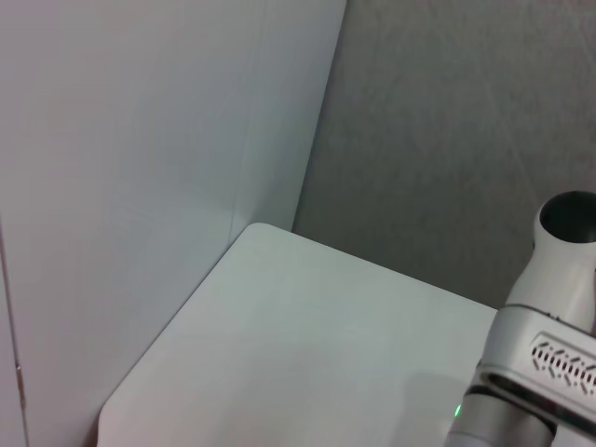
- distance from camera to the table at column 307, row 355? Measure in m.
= 0.655
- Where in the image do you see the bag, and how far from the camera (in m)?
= Not in view
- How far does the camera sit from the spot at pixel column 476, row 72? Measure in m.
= 0.942
